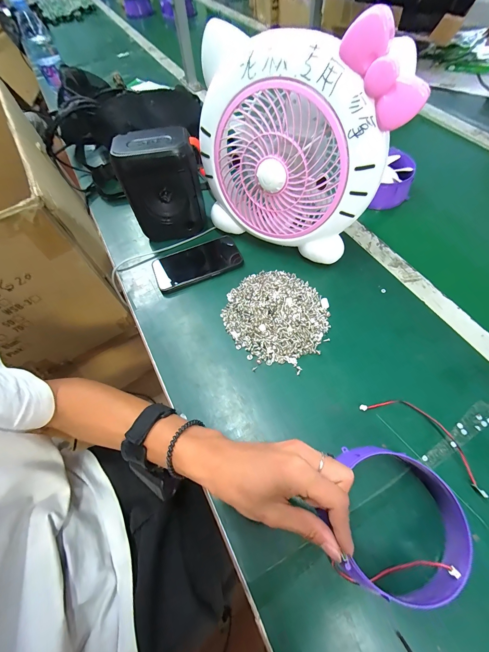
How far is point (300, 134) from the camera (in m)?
0.325
